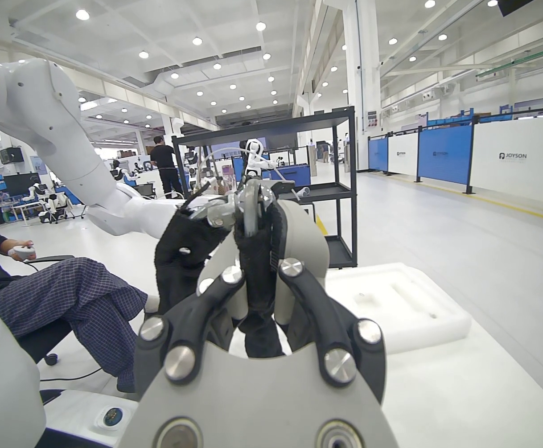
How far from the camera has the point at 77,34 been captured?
381.6 centimetres

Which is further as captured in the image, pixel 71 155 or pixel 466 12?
pixel 466 12

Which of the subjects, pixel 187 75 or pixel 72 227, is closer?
pixel 72 227

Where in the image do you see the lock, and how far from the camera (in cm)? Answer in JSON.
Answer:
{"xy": [250, 213], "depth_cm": 10.2}

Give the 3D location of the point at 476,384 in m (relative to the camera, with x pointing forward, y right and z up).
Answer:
(0.286, 0.296, -0.233)

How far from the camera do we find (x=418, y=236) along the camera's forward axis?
6.823 ft

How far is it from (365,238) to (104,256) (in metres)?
2.94

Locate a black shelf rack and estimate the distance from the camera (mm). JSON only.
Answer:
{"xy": [333, 191], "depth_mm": 1042}

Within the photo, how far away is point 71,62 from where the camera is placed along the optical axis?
4.15 metres

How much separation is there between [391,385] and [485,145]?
3.88 m

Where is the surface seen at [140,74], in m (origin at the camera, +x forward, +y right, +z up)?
(5.505, -3.615, 4.084)

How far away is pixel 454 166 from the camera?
3298 mm

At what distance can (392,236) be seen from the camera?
214.3cm

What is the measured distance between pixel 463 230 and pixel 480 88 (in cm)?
438.9

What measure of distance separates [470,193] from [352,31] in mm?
3560

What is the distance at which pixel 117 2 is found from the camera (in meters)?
3.40

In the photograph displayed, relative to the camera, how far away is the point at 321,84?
19.653ft

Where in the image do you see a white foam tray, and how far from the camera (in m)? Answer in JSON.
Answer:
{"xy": [404, 297], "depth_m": 0.431}

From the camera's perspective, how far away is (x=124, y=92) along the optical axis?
17.841 ft

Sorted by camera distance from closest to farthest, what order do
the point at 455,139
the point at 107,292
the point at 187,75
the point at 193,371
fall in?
the point at 193,371, the point at 107,292, the point at 455,139, the point at 187,75
